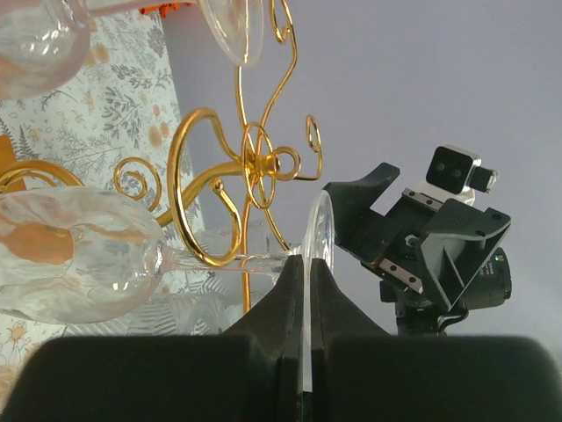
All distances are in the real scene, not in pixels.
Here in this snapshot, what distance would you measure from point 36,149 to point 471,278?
495 mm

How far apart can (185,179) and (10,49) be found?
2.065 feet

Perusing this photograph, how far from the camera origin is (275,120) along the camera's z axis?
0.843 metres

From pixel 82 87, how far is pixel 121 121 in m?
0.084

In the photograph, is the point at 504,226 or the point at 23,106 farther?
the point at 23,106

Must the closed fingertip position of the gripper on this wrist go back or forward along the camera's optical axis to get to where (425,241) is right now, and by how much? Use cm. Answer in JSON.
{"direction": "forward", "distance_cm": 9.9}

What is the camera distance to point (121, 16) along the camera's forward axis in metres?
0.654

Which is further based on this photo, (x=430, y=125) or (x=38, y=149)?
(x=430, y=125)

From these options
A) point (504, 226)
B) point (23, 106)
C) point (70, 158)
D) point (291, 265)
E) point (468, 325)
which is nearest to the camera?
point (291, 265)

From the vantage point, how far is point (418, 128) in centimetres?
77.8

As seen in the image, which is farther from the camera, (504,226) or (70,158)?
(70,158)

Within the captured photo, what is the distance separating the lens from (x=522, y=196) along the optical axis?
0.762 metres

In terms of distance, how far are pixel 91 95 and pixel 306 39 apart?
438 millimetres

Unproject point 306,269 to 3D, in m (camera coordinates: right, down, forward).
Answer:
(0.008, 0.019, 0.125)

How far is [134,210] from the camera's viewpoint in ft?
0.594

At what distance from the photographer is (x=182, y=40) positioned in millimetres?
838

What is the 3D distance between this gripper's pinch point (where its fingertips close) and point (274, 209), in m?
0.743

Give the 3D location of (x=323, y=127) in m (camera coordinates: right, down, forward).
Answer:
(0.095, -0.181, 0.823)

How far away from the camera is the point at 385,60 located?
76.2cm

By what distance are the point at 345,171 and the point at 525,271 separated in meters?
0.464

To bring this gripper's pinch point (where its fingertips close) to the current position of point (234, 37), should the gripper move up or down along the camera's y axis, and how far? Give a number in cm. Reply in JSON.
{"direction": "up", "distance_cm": 9.7}

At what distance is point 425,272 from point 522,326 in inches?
30.06

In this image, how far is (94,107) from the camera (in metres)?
0.572

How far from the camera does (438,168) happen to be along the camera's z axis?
37.6 centimetres

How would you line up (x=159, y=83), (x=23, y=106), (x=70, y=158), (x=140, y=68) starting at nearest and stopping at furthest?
1. (x=23, y=106)
2. (x=70, y=158)
3. (x=140, y=68)
4. (x=159, y=83)

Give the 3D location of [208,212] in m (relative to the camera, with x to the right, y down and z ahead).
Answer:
(-0.161, 0.003, 0.871)

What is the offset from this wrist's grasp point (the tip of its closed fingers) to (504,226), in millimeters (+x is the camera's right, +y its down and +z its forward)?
(178, -7, 154)
